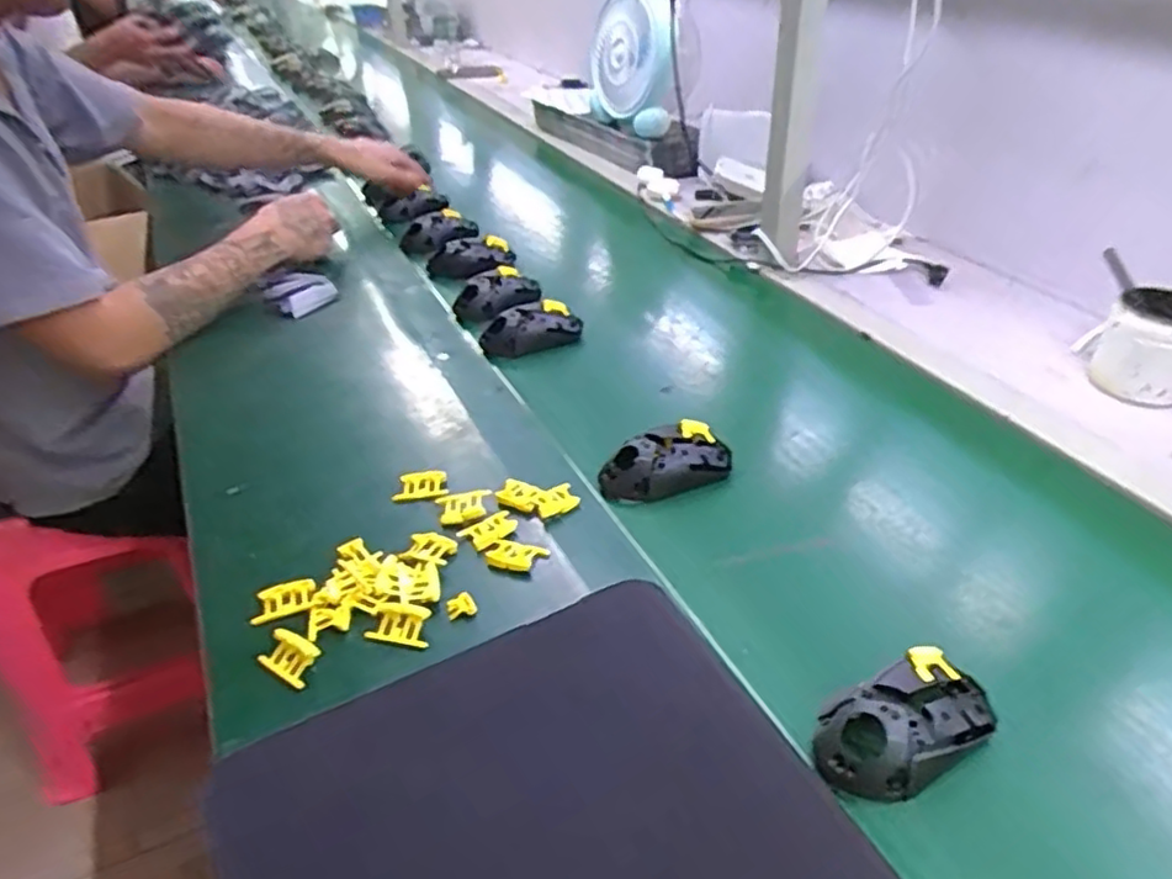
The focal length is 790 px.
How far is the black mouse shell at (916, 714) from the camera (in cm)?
46.4
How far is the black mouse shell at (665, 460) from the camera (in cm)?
68.4
